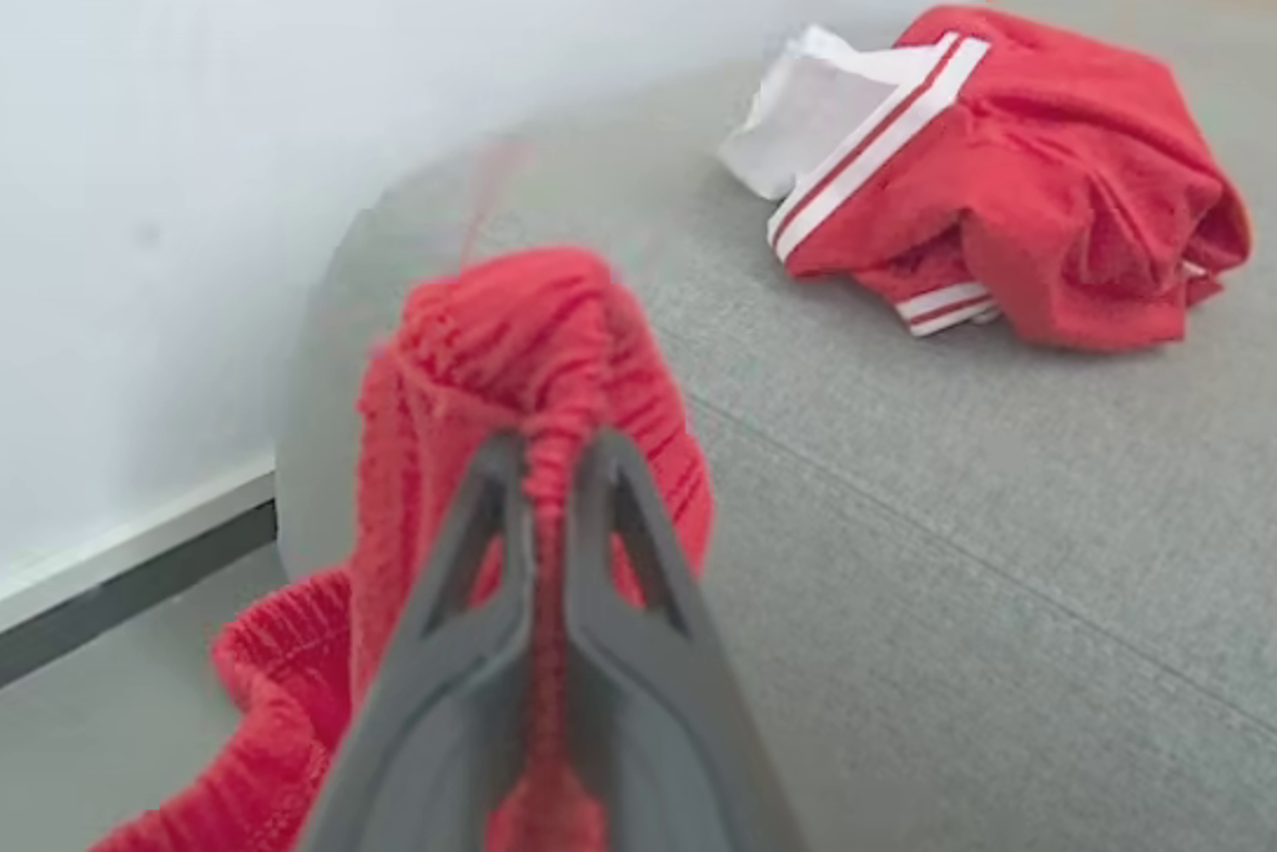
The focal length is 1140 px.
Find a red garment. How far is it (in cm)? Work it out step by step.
Location: (1031, 198)
Edge pixels: (853, 138), (1243, 260)
Span in the image = √((1243 − 853)² + (260 − 138)²) = 409 px
Actual span ≈ 14.9 cm
Distance = focal length × actual span / span in the image = 1140 × 14.9 / 409 = 41.5 cm
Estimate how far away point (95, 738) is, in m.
0.61
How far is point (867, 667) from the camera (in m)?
0.38
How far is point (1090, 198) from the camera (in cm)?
39.1
